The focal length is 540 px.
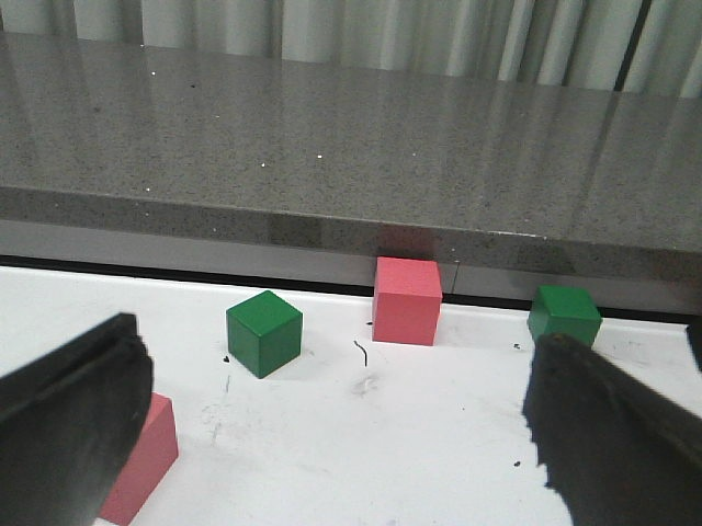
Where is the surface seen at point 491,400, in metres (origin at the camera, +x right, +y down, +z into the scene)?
(0.121, 0.140, 0.468)

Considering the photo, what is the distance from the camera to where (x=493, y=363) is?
0.509m

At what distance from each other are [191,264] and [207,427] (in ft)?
0.674

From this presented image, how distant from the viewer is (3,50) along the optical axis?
940 millimetres

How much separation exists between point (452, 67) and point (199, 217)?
718mm

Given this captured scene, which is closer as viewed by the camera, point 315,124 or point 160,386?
point 160,386

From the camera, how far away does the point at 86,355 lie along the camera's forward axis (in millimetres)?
83

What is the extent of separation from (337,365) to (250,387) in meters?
0.080

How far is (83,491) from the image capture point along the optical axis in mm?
85

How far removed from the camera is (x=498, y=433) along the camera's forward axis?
439mm

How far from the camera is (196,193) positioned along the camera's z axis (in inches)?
21.70

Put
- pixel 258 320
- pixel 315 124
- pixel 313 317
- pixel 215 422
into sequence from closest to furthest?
1. pixel 215 422
2. pixel 258 320
3. pixel 313 317
4. pixel 315 124

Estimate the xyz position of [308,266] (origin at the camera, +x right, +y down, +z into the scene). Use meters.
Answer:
(-0.046, 0.030, 0.569)

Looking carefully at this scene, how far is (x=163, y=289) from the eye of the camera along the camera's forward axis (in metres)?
0.560

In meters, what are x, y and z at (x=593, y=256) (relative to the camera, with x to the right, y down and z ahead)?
(0.242, 0.018, 0.541)

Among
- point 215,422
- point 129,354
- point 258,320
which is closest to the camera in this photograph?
point 129,354

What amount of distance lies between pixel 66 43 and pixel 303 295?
2.578 ft

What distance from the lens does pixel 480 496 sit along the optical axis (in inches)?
15.28

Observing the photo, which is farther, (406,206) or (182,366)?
(406,206)

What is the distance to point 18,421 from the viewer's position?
0.068 metres

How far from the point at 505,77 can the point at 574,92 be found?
0.135m

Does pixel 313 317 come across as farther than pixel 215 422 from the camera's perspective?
Yes

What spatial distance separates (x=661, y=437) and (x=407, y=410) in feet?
1.302
